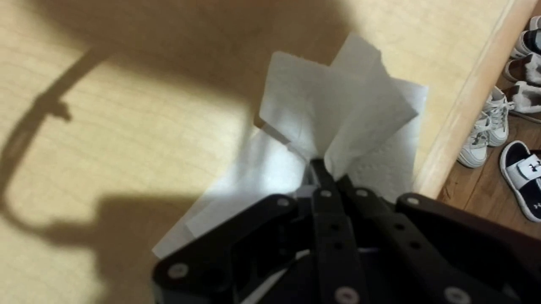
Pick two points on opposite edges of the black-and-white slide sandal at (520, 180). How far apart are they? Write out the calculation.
Physical span ≈ 22.2 cm
Opposite edges: (520, 141), (520, 207)
Span in the image = 207 - 141 = 66 px
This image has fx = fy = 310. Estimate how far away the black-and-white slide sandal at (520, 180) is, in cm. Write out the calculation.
Depth = focal length * physical span / span in the image = 310 * 22.2 / 66 = 104.3 cm
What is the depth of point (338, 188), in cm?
13.9
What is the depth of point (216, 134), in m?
0.175
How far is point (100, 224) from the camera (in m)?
0.169
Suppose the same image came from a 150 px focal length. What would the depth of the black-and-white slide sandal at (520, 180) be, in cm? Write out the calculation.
Depth = focal length * physical span / span in the image = 150 * 22.2 / 66 = 50.5 cm
